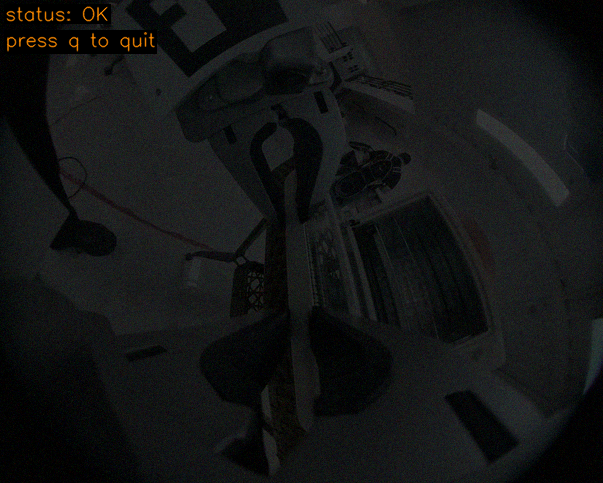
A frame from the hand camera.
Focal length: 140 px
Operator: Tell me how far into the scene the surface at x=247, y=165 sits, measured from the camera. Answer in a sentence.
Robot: The z-distance from the camera to the surface at x=247, y=165 is 3.9 inches.
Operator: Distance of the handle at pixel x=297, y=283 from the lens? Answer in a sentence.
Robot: From the lens, the handle at pixel x=297, y=283 is about 4.8 inches away.
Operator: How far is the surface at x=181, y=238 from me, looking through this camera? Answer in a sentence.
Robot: Looking through the camera, the surface at x=181, y=238 is about 21.8 inches away.
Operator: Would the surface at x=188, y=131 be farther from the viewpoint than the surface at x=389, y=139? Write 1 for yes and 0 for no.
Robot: 0
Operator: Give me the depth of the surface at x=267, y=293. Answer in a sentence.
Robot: In camera coordinates, the surface at x=267, y=293 has a depth of 6.3 inches.
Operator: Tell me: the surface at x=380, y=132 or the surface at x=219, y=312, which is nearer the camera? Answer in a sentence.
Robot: The nearer to the camera, of the surface at x=380, y=132 and the surface at x=219, y=312, is the surface at x=219, y=312.
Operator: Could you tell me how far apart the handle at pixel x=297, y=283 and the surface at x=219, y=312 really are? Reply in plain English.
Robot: Straight-line distance, the handle at pixel x=297, y=283 to the surface at x=219, y=312: 26.6 inches.
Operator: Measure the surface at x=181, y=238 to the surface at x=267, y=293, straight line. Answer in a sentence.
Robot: The actual distance between the surface at x=181, y=238 and the surface at x=267, y=293 is close to 26.1 inches.
